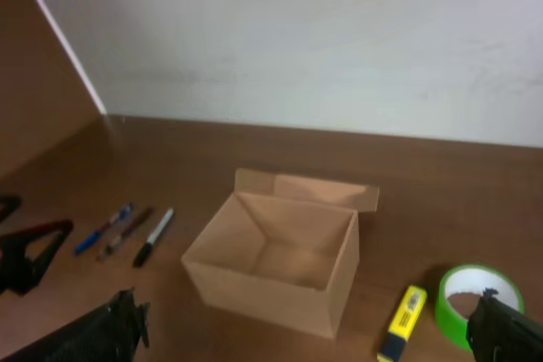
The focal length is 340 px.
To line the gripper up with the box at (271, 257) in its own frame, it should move 0.06 metres to the left and 0.25 metres down.
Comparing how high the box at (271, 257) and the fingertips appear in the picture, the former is higher.
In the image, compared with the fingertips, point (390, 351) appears lower.
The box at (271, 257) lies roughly 0.45 metres from the fingertips.
